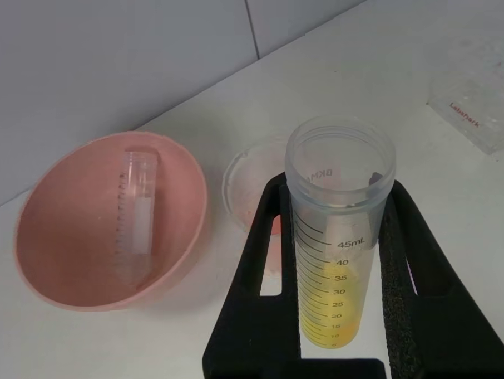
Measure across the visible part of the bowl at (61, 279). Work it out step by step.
Real span ≈ 14.8 cm
Edge pixels: (39, 293), (184, 148)
Span in the image = √((184 − 39)² + (293 − 148)²) = 205 px
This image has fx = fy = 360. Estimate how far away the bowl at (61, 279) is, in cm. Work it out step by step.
Distance from the camera = focal length × real span / span in the image = 360 × 14.8 / 205 = 26.0 cm
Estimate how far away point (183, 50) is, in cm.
36.8
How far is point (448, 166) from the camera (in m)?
0.357
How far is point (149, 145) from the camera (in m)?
0.312
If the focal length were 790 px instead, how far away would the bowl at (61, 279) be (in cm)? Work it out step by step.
Distance from the camera = focal length × real span / span in the image = 790 × 14.8 / 205 = 57.0 cm
